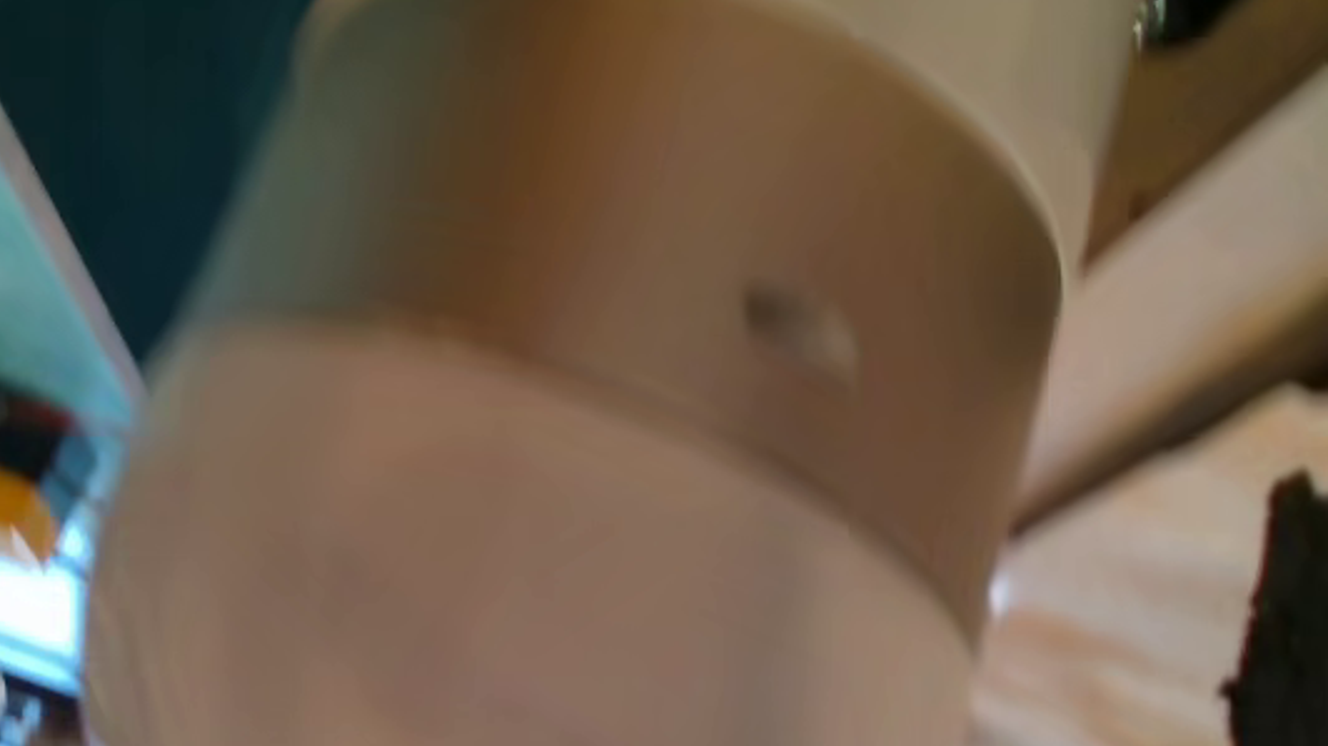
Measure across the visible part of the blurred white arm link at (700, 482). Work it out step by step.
Real span ~ 7.8 cm
Opposite edges: (169, 351), (995, 555)
Span in pixels = sqrt((995 - 169)**2 + (555 - 351)**2) = 851 px
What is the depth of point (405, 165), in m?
0.133
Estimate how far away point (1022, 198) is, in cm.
14.4
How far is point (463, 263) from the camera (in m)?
0.126
